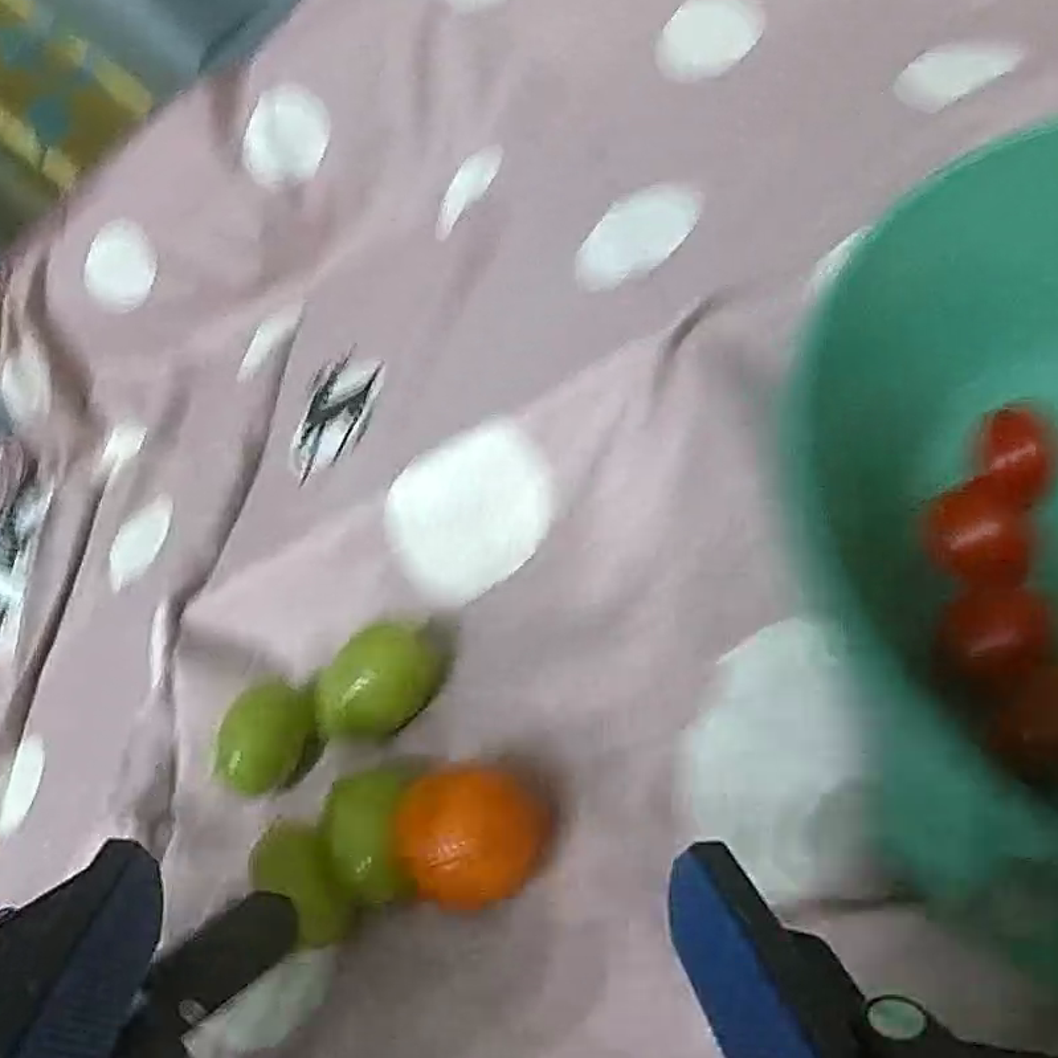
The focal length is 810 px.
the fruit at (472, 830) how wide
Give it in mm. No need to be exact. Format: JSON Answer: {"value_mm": 42}
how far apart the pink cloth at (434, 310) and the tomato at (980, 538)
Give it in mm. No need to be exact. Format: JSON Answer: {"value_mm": 345}
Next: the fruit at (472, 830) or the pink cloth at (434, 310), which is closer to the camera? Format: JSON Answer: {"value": "fruit"}
